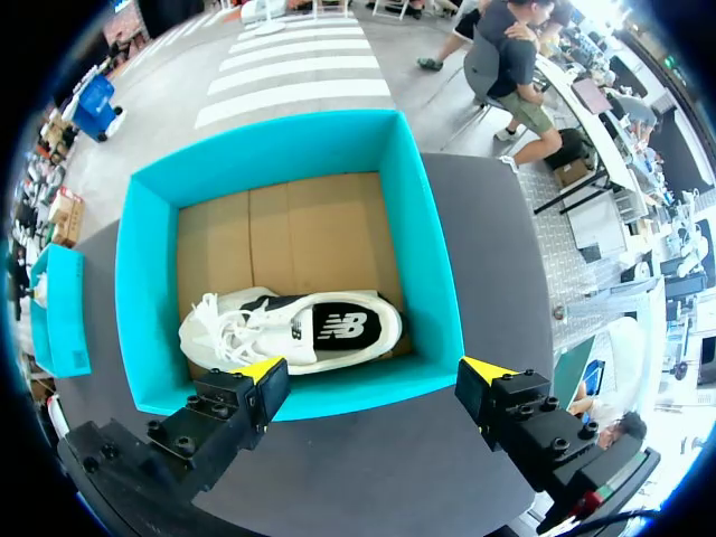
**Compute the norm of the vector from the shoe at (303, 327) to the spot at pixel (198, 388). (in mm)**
151

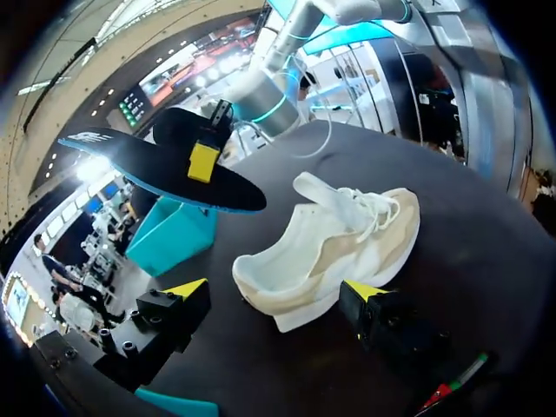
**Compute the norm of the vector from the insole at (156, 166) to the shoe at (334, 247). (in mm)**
184

